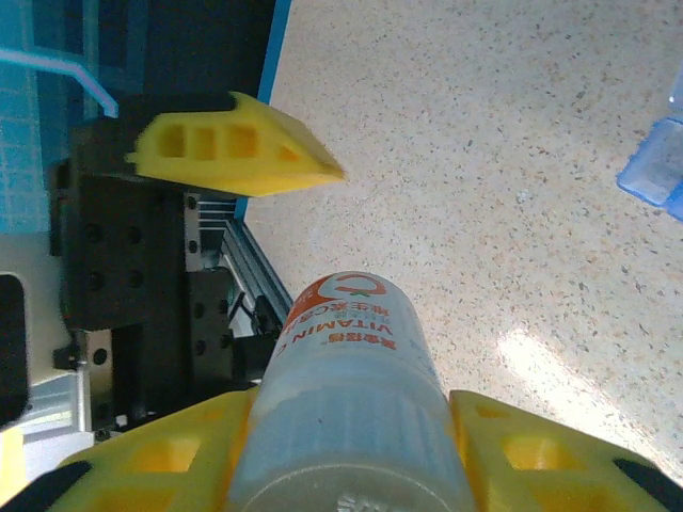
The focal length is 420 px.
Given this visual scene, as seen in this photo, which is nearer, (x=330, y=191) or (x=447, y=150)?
(x=447, y=150)

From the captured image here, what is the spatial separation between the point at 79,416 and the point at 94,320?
39 mm

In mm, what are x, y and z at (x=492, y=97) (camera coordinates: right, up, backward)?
(111, 121, -308)

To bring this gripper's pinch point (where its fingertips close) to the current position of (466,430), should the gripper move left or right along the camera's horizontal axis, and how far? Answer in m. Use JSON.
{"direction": "right", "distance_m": 0.021}

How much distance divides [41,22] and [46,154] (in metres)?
0.171

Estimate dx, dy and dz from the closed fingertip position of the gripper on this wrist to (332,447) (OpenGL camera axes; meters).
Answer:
(-0.003, 0.007, 0.032)

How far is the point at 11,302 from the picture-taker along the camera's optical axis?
0.402 feet

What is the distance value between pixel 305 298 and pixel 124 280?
0.238 ft

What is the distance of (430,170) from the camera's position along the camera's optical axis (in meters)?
0.362

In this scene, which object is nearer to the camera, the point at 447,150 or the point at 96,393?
the point at 96,393

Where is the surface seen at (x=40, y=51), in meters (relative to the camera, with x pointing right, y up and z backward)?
(-0.387, 0.267, -0.529)

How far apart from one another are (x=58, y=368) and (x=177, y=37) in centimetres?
59.3

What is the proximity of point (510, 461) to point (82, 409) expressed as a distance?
0.477 feet

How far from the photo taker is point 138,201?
153 millimetres

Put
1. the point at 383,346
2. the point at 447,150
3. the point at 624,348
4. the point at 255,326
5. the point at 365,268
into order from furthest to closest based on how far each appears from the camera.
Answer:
the point at 255,326 → the point at 365,268 → the point at 447,150 → the point at 624,348 → the point at 383,346

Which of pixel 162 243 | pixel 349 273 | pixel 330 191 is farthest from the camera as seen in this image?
pixel 330 191

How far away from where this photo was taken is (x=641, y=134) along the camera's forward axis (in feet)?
0.749

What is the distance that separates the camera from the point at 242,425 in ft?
0.265

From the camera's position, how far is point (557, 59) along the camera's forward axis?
0.873 ft

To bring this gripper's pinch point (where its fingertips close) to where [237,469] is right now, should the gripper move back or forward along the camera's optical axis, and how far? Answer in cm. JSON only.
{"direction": "back", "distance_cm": 2.6}

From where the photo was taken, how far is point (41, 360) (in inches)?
5.30

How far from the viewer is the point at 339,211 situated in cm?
48.0

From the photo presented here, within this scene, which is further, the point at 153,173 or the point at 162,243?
the point at 162,243

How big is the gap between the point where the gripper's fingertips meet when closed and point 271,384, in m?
0.021

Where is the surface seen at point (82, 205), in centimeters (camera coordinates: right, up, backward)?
(-8.5, 1.8, -13.6)

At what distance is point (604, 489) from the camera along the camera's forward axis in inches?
2.27

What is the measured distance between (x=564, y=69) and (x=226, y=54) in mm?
528
